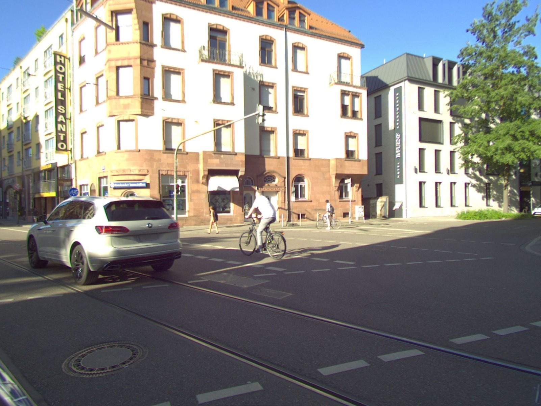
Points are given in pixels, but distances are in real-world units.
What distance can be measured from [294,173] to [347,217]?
6571mm

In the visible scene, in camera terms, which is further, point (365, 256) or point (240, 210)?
point (240, 210)

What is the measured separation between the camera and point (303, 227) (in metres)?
25.1

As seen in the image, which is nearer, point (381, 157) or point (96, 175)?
point (96, 175)

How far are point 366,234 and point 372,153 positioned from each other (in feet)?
70.7

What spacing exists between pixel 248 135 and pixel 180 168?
5.90 m

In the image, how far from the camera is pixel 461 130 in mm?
37328

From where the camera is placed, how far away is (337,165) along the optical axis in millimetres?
28887

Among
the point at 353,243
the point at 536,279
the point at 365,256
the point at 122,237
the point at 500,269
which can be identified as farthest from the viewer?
the point at 353,243

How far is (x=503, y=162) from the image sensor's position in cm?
2931

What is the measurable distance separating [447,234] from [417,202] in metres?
15.8

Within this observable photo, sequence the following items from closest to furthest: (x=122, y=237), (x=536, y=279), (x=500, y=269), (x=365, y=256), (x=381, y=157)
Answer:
(x=122, y=237)
(x=536, y=279)
(x=500, y=269)
(x=365, y=256)
(x=381, y=157)

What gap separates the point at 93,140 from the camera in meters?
24.5

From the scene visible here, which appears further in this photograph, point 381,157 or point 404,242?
point 381,157

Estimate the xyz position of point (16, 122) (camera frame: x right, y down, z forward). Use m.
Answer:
(-29.22, -8.94, 37.86)

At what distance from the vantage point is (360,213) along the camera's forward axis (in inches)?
1199

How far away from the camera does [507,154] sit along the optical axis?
30245 millimetres

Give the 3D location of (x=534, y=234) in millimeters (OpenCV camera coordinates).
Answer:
(14218, 1666, 18697)

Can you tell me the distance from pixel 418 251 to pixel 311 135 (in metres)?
18.6

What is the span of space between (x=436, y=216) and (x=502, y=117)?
446 inches

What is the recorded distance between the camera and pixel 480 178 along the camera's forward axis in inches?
1519

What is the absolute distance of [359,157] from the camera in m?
30.0

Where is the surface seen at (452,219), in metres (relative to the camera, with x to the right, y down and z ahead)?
(18.27, 1.63, 34.51)
